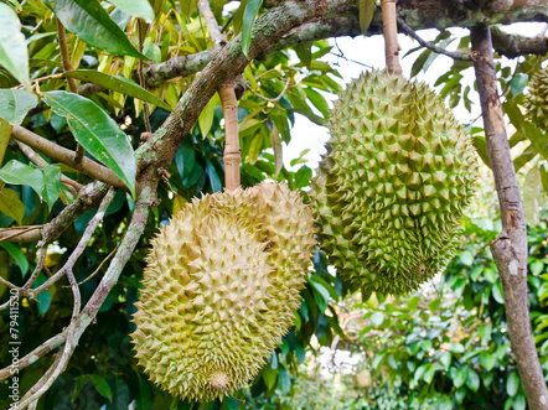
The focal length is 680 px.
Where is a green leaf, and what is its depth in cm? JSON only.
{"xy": [87, 20], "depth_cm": 60.2}
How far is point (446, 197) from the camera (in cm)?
81.3
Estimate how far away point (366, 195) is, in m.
0.816
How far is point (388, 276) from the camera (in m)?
0.852
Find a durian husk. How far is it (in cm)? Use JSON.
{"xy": [392, 185], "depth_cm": 81.3}
